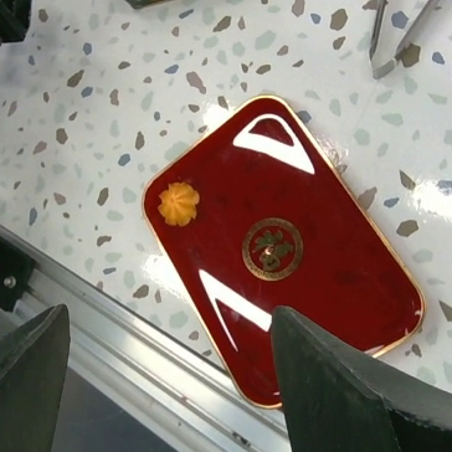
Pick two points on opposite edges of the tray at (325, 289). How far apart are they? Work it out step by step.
Physical size ~ 16.7 cm
Edge pixels: (195, 309), (355, 201)
Size in the image = sqrt((355 - 195)**2 + (309 - 201)**2) = 193 px
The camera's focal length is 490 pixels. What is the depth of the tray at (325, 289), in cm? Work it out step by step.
Depth = focal length * physical size / size in the image = 490 * 16.7 / 193 = 42.4 cm
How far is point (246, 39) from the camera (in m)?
0.460
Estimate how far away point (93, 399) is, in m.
0.508
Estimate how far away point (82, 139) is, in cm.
54.7
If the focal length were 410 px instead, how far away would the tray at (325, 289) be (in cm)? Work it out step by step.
Depth = focal length * physical size / size in the image = 410 * 16.7 / 193 = 35.5 cm
